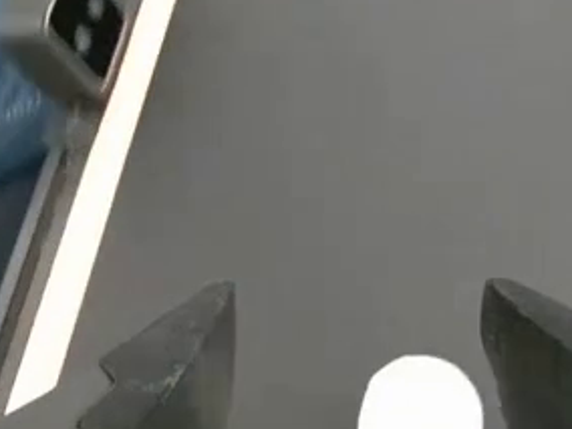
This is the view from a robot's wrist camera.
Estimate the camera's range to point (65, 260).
9.9 inches.

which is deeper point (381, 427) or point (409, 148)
Point (409, 148).

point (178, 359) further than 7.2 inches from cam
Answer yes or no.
No.

